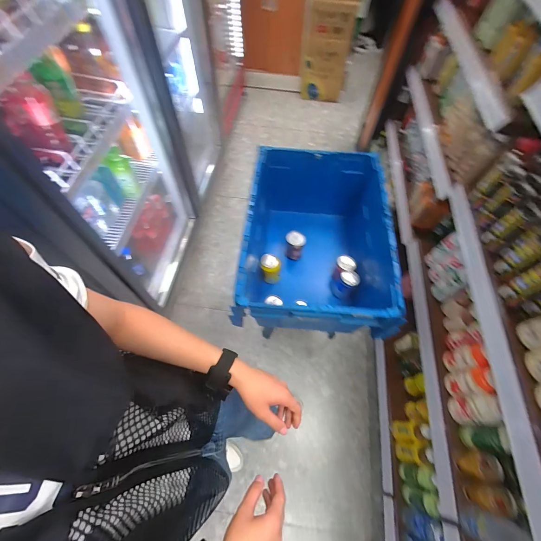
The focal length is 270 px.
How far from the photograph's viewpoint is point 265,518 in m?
0.380

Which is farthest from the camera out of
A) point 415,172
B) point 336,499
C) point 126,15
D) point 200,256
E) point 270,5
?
point 270,5

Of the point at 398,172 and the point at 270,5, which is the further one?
the point at 270,5

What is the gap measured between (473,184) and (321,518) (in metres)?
1.264

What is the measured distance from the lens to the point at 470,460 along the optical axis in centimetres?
71.9

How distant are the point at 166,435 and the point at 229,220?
1479mm

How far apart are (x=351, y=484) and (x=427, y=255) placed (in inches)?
36.53

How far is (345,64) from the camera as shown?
2.055 meters

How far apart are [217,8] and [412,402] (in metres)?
2.639

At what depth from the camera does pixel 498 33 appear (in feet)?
2.599

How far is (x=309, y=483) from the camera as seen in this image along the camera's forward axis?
107.0 cm

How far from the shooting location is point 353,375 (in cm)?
124.8

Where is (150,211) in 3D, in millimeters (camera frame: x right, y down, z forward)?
(-581, -283, 1324)

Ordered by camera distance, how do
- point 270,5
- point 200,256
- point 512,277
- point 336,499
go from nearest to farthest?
point 512,277, point 336,499, point 200,256, point 270,5

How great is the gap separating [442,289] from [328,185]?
0.545 meters

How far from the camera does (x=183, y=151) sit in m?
1.325

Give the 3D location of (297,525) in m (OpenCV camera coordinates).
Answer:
(0.098, 0.939, 1.008)

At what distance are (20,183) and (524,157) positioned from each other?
3.725 ft

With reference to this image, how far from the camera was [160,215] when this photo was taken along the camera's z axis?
4.415 feet

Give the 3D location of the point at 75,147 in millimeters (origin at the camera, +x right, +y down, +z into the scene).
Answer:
(-596, -375, 838)

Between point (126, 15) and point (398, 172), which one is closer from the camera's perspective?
point (126, 15)

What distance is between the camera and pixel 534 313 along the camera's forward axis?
597 mm
